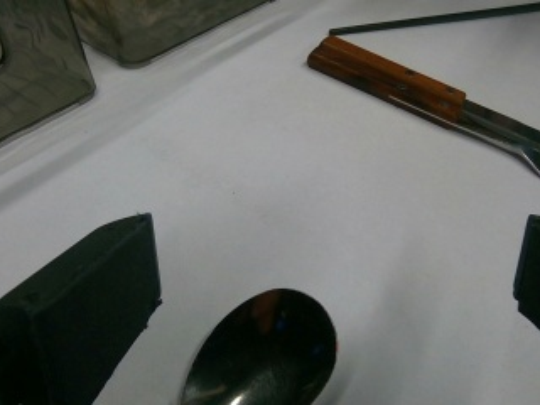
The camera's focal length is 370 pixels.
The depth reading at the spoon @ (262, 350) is 11.2 cm.
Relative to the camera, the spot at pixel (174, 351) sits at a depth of 12.3 cm.
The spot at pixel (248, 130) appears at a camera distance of 19.3 cm.
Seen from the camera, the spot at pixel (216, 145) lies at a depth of 18.5 cm.
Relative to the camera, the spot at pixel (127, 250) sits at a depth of 7.4 cm.
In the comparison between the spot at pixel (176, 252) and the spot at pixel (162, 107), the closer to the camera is the spot at pixel (176, 252).
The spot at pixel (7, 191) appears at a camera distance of 16.0 cm.
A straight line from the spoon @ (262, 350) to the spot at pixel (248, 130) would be 11.6 cm long.
